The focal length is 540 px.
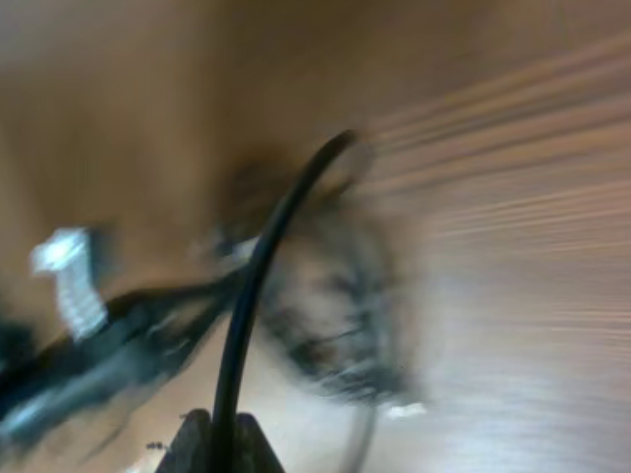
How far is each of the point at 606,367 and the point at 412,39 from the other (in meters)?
0.14

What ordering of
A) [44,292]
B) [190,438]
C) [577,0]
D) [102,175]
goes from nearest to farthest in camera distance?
[190,438], [577,0], [102,175], [44,292]

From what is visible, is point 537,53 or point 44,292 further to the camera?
point 44,292

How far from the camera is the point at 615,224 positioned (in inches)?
7.82

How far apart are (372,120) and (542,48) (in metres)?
0.07

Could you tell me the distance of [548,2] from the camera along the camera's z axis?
18.4 centimetres

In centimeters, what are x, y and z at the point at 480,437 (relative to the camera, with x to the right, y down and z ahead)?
(7.9, 9.8, 27.7)

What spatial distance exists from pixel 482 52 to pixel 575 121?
4.0cm

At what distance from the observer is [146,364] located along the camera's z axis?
0.35 metres

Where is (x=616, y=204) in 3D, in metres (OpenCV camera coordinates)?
(0.098, -0.010, 0.196)

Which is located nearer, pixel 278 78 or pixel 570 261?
pixel 570 261

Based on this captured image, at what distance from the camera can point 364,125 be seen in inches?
9.88

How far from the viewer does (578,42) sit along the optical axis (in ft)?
0.60

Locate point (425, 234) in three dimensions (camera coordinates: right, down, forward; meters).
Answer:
(0.048, -0.001, 0.252)

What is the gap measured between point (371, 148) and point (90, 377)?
0.800 ft

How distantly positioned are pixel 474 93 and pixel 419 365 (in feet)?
0.46

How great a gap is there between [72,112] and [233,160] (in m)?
0.22

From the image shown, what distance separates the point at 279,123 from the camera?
287 millimetres

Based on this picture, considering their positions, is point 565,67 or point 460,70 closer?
point 565,67

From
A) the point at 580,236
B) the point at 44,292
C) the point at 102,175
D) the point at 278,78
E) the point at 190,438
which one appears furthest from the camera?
the point at 44,292

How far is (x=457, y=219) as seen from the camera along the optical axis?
9.38 inches

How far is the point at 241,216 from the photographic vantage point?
0.34 meters

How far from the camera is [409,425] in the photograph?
311 millimetres
